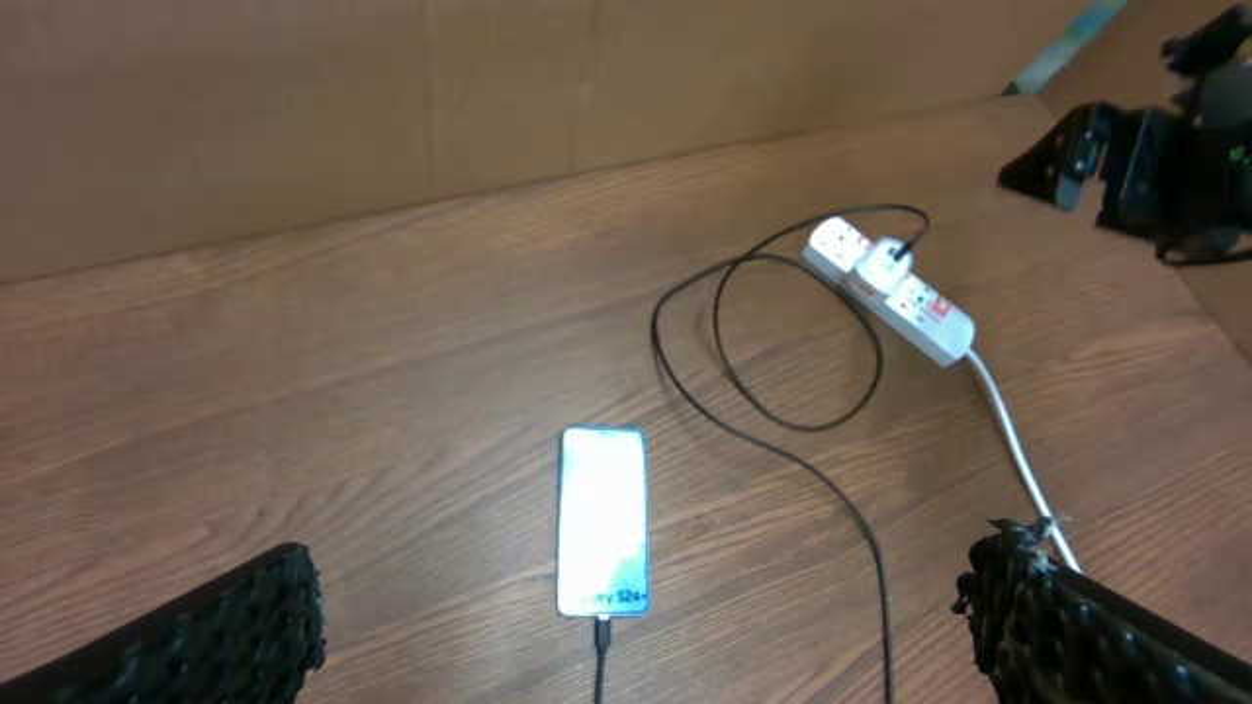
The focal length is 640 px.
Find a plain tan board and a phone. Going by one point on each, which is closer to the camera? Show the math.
Plain tan board: at (231, 118), depth ≈ 48.6 cm
Phone: at (601, 521), depth ≈ 54.6 cm
Comparison: 48.6 < 54.6
Closer: plain tan board
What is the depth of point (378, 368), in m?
0.571
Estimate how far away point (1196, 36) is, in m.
0.403
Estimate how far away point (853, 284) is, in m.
0.683
